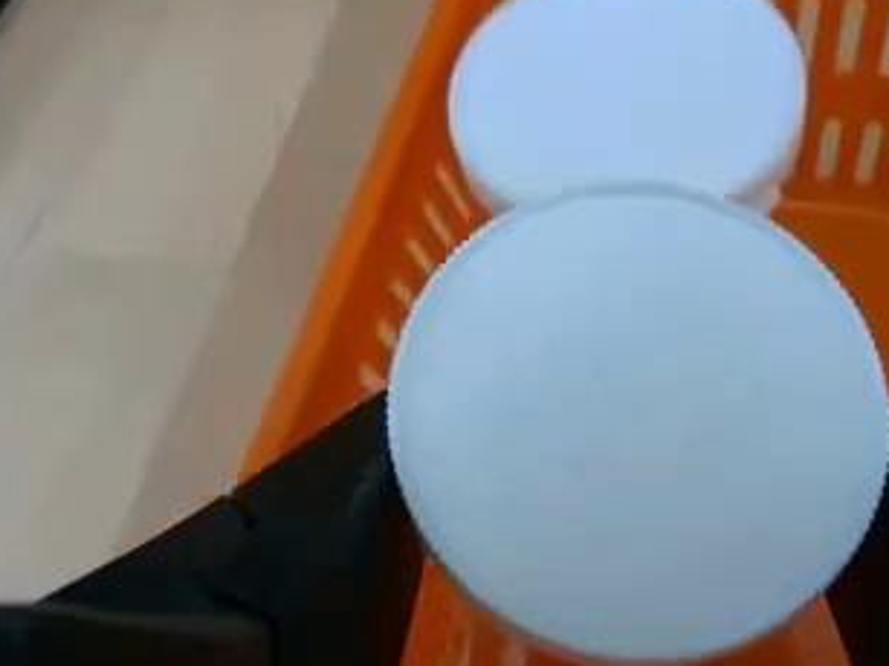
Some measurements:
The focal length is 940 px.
Edge to edge, how wide is the white cap @ <644, 406>? Roughly is fine.
Looks like 4 centimeters.
Checking: how far is the white cap @ <644, 406> from my camera right now? Roughly is fine.
Maybe 8 centimeters.
